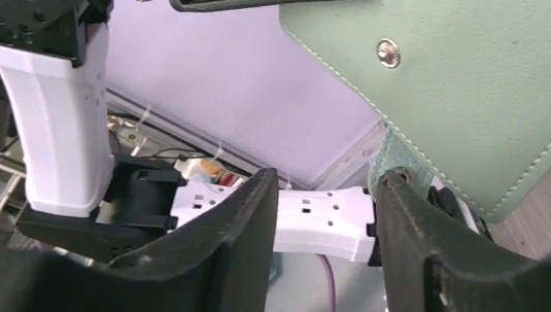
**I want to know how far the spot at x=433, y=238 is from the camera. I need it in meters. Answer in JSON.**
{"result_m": 0.085}

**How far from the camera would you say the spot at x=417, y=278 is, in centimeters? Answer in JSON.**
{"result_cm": 8.3}

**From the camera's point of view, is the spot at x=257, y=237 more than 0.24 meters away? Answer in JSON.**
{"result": false}

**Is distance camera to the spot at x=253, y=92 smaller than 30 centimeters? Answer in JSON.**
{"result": false}

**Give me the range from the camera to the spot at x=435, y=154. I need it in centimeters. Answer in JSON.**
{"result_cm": 12.2}

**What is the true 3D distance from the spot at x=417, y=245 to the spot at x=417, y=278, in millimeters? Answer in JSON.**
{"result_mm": 6}

